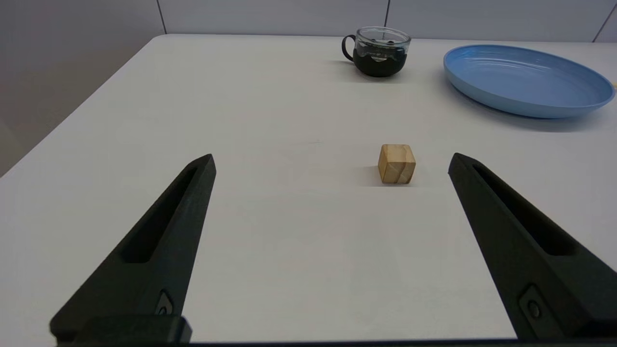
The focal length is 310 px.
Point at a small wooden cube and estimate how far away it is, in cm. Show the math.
Pixel: (396, 164)
Edges: (396, 144), (396, 183)
Span in the image = 183 − 144 = 39 px
Real span ≈ 3.5 cm
Distance from the camera = focal length × real span ÷ span in the image = 310 × 3.5 ÷ 39 = 27.8 cm
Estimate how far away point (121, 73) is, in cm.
43.4
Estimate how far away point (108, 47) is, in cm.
57.8
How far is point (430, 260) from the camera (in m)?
0.22
